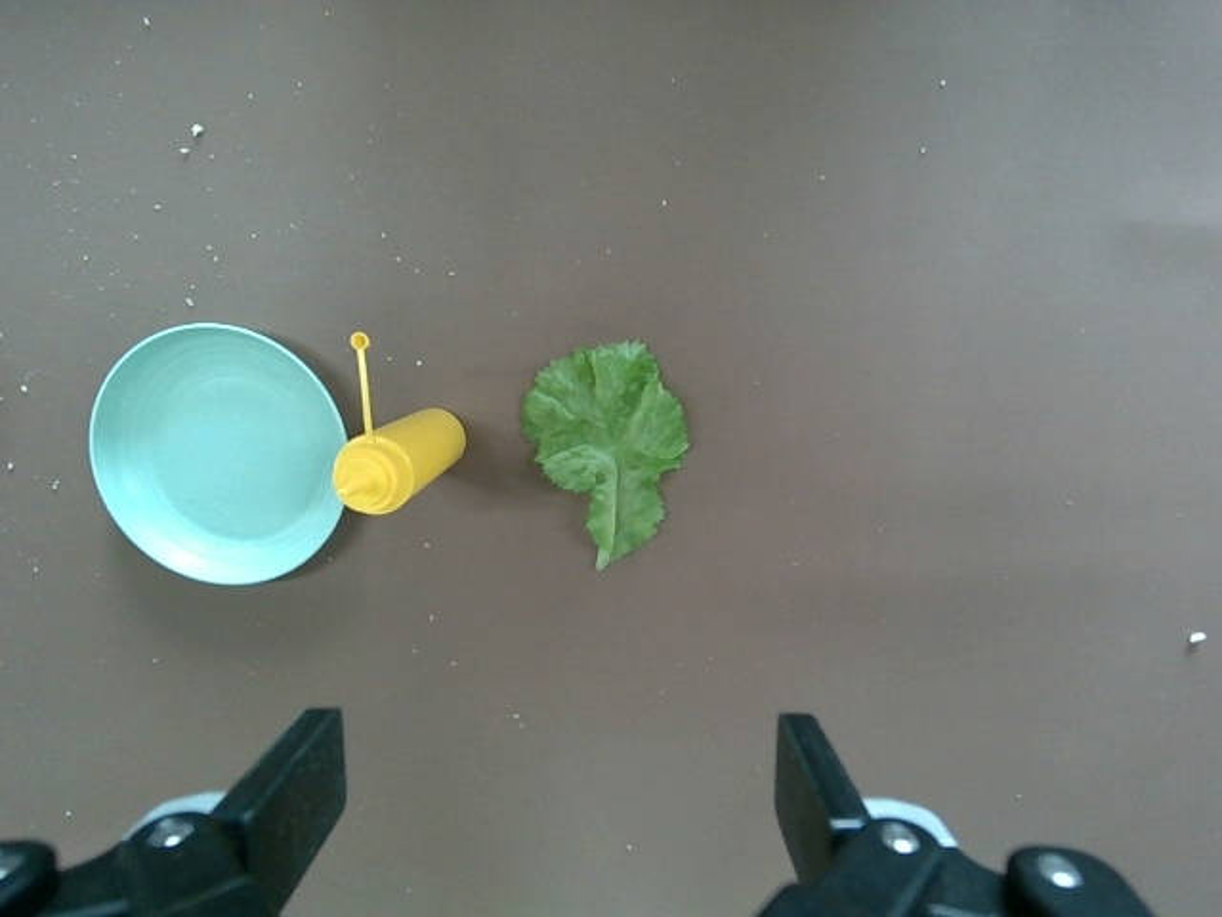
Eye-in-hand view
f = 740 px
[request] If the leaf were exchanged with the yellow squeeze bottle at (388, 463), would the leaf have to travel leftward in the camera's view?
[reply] yes
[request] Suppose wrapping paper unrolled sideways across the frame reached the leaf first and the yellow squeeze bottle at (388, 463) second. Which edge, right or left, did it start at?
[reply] right
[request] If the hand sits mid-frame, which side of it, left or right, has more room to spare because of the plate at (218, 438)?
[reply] right
